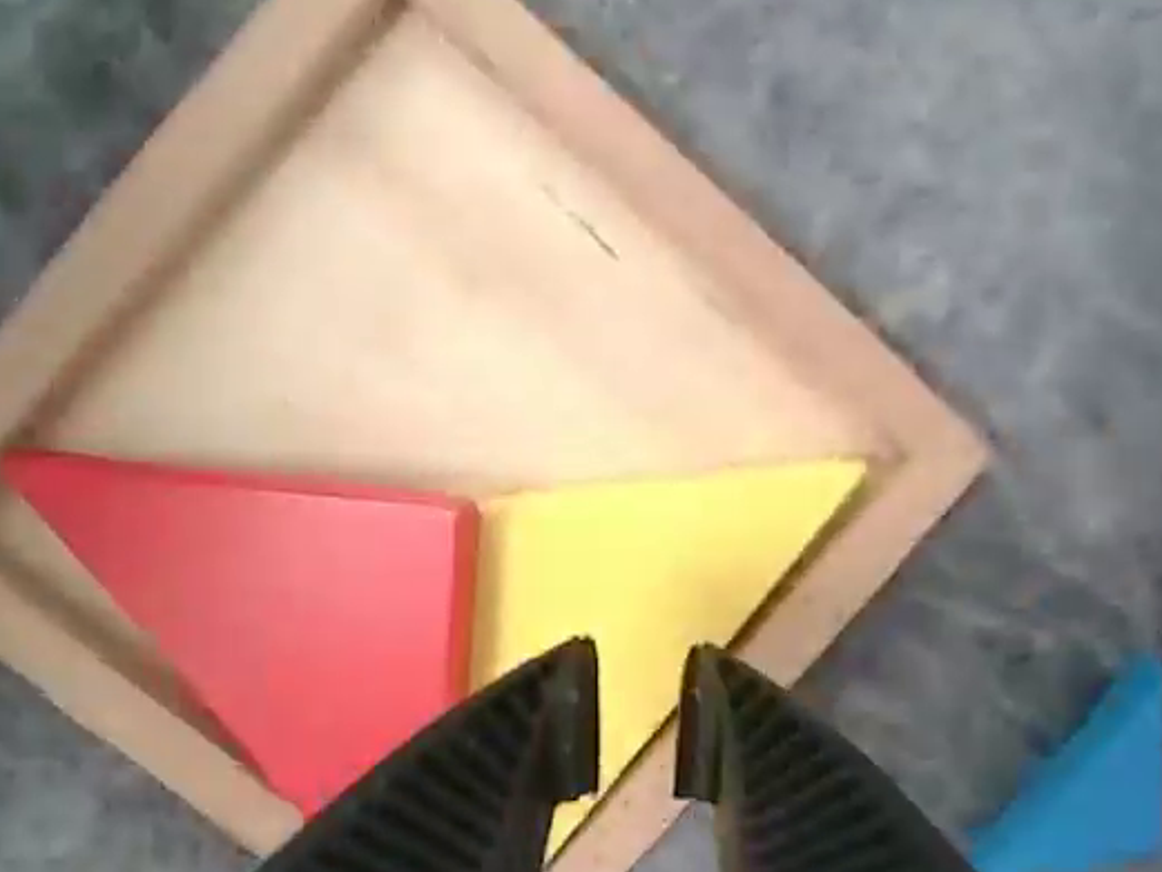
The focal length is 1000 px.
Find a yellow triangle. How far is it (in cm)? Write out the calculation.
Position in the image: (652, 569)
Endpoints: (560, 488), (736, 632)
Span in pixels = √((736 − 560)² + (632 − 488)²) = 227 px
Physical span ≈ 3.5 cm
Distance = focal length × physical span / span in pixels = 1000 × 3.5 / 227 = 15.4 cm
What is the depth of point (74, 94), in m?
0.146
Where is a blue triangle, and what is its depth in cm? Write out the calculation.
Position in the image: (1089, 810)
Endpoints: (1054, 754), (1159, 851)
Span in pixels = √((1159 − 1054)² + (851 − 754)²) = 143 px
Physical span ≈ 2.3 cm
Distance = focal length × physical span / span in pixels = 1000 × 2.3 / 143 = 16.1 cm
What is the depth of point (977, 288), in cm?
16.2
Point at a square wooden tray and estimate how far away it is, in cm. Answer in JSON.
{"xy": [400, 257], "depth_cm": 15.1}
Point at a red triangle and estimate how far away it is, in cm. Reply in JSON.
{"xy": [306, 603], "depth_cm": 14.7}
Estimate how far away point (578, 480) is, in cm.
15.8
